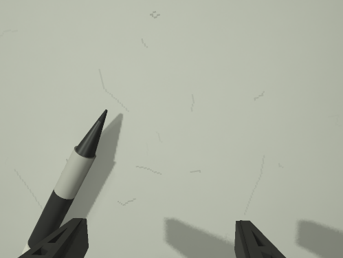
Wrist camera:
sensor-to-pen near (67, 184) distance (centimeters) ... 15
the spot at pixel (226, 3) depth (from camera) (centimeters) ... 13
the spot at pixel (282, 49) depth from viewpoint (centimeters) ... 14
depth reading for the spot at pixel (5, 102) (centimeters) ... 15
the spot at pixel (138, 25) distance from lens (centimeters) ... 14
